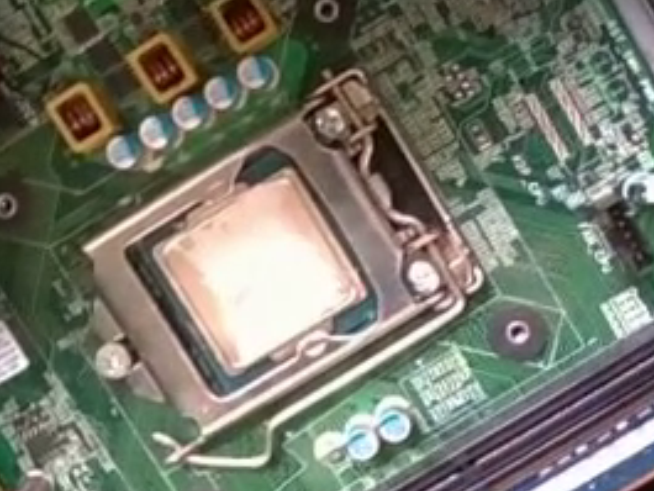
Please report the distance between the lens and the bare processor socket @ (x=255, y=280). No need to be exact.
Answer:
Roughly 19 cm from the viewpoint.
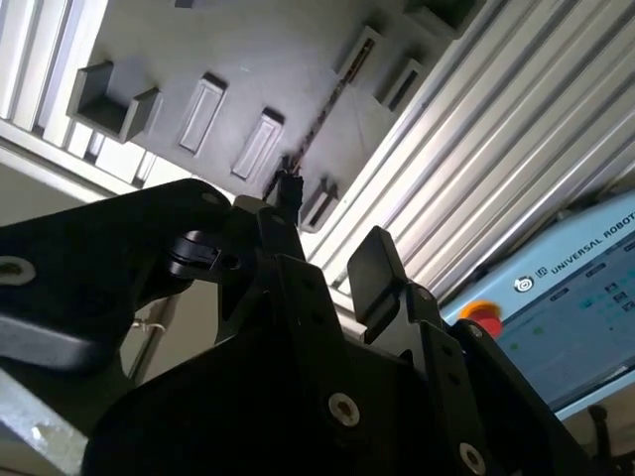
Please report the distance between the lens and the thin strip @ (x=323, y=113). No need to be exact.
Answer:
Roughly 29 cm from the viewpoint.
